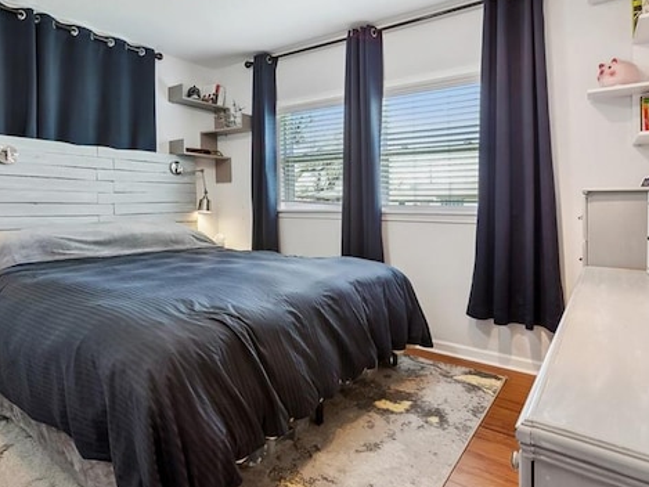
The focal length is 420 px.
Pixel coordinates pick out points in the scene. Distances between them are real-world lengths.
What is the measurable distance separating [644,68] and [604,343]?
2325 millimetres

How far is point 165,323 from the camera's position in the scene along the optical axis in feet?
4.34

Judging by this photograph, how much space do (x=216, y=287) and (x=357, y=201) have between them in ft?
5.98

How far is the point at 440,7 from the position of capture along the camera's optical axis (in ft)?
10.1

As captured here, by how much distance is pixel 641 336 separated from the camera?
1.02 metres

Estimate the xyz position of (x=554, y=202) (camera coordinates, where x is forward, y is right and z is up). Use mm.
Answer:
(2741, 1422, 257)

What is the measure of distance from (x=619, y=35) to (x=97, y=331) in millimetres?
3163

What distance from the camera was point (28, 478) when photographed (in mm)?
1572

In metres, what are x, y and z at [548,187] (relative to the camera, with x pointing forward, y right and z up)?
(2.73, 1.39, 0.35)

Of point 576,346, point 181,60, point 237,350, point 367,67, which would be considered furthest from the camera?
point 181,60

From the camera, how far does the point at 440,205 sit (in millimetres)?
3262

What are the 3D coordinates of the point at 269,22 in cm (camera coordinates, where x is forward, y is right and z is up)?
(322, -44, 174)

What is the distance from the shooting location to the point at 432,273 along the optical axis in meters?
3.26

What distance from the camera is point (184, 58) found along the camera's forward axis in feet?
12.9

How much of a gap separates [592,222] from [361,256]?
1.60 m

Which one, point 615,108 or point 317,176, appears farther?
point 317,176

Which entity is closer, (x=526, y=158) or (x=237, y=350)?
(x=237, y=350)

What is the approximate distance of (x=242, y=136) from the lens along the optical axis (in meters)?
4.15

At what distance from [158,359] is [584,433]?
39.9 inches

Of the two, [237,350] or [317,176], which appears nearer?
[237,350]

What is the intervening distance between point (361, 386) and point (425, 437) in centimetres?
56

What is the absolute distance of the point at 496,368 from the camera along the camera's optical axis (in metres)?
2.96

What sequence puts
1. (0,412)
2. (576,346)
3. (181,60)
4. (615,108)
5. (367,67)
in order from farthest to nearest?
(181,60) > (367,67) > (615,108) > (0,412) > (576,346)
